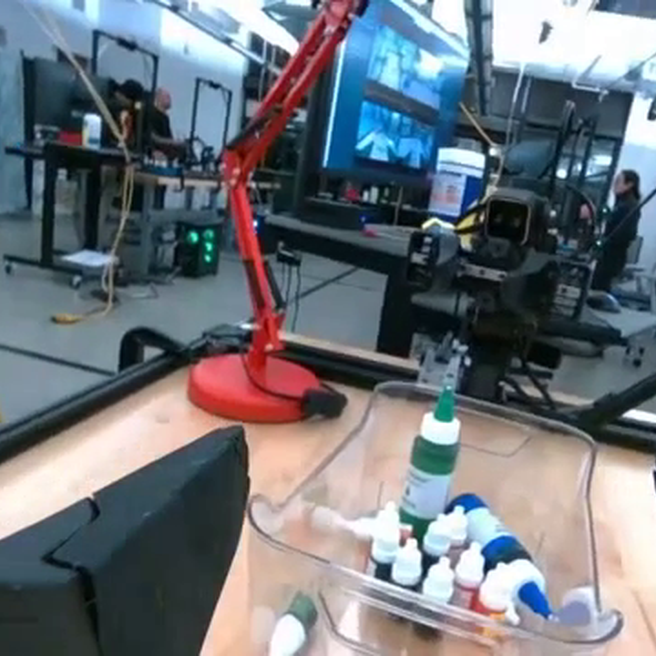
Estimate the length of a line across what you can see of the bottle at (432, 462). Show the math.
Actual span ≈ 3.2 cm
Opposite edges: (410, 458), (454, 467)
Span in the image = √((454 - 410)² + (467 - 458)²) = 45 px
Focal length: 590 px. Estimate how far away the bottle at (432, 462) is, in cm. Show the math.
Distance from the camera = focal length × actual span / span in the image = 590 × 3.2 / 45 = 42.0 cm
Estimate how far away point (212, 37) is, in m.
4.682
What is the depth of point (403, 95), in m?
1.370
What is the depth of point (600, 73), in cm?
454.0
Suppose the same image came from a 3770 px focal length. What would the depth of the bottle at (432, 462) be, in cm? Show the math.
Distance from the camera = focal length × actual span / span in the image = 3770 × 3.2 / 45 = 268.1 cm
